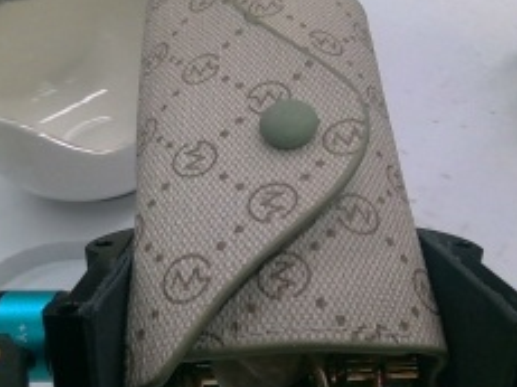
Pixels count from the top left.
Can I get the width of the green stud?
about 11 mm
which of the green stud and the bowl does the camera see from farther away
the bowl
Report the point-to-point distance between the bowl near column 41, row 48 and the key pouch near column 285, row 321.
about 279 mm
